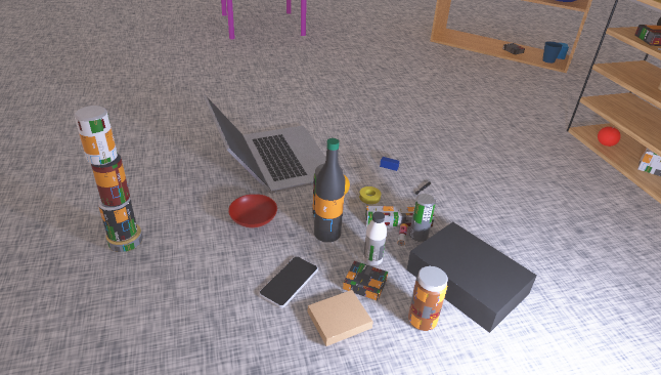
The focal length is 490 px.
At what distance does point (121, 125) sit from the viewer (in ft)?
5.83

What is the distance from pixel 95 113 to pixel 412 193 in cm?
92.3

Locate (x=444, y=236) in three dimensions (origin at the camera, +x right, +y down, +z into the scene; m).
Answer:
(0.299, 0.127, 1.282)

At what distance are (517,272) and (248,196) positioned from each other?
2.489 feet

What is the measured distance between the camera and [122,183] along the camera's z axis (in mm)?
1177

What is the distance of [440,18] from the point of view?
104.04 inches

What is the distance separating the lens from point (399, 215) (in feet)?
4.55

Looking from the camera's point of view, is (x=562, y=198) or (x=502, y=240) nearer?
(x=502, y=240)

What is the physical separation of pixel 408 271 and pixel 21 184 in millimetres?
1167

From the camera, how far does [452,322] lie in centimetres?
114.9

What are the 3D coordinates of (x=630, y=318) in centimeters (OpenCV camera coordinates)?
(72.7, 31.5, 118.3)

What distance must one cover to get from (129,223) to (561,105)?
1.79m

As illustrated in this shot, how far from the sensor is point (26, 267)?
122.0cm

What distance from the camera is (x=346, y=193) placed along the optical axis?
148.7cm

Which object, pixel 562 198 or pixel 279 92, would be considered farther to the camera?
pixel 279 92

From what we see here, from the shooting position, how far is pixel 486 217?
146.0 centimetres
